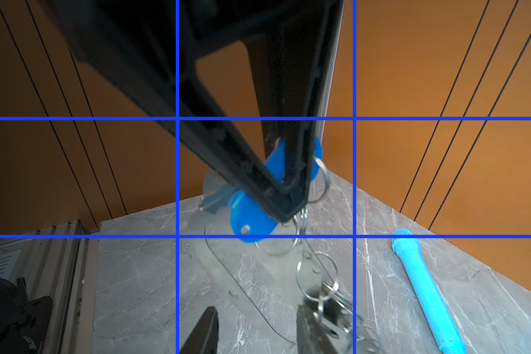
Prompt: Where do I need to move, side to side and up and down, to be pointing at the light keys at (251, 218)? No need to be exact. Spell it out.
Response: left by zero centimetres; up by four centimetres

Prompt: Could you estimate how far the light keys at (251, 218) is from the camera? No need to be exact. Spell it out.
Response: eight centimetres

